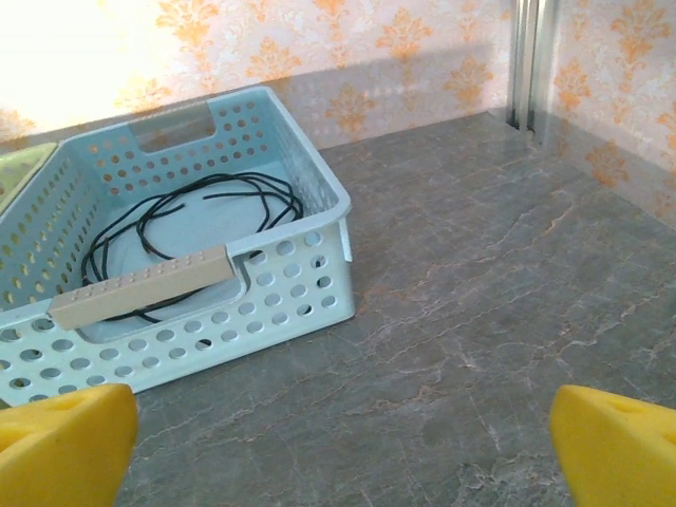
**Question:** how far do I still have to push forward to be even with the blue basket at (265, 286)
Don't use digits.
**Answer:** eleven centimetres

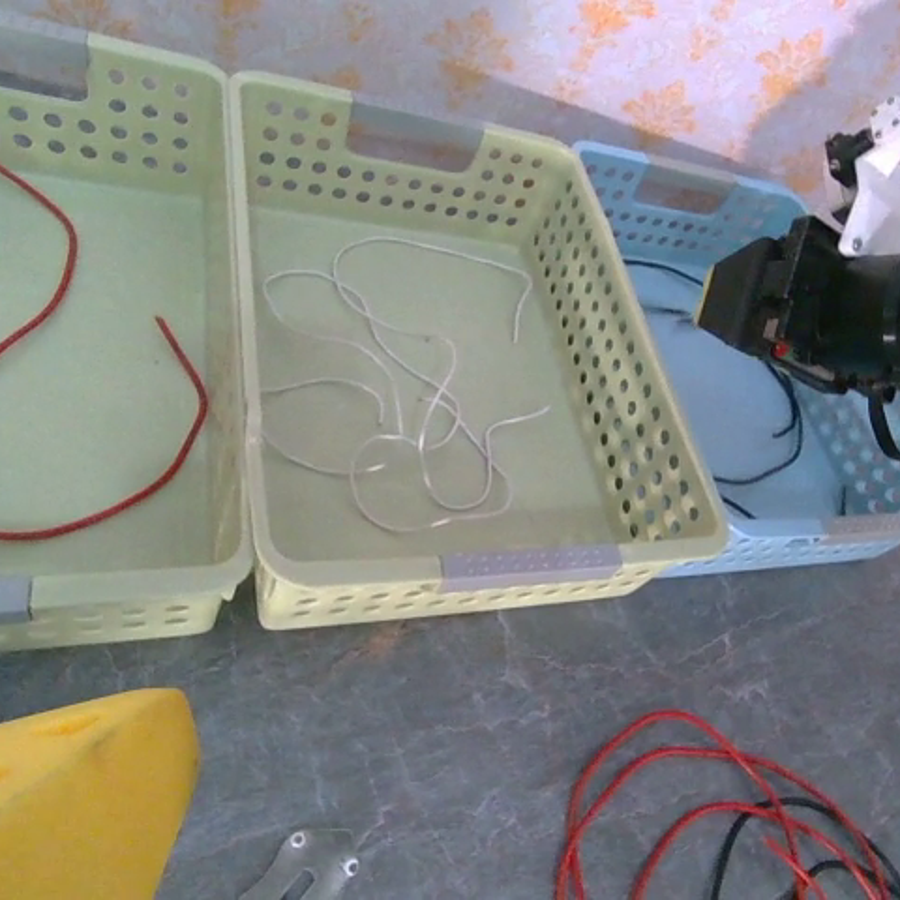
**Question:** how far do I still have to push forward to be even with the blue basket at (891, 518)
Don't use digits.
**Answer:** twenty-eight centimetres

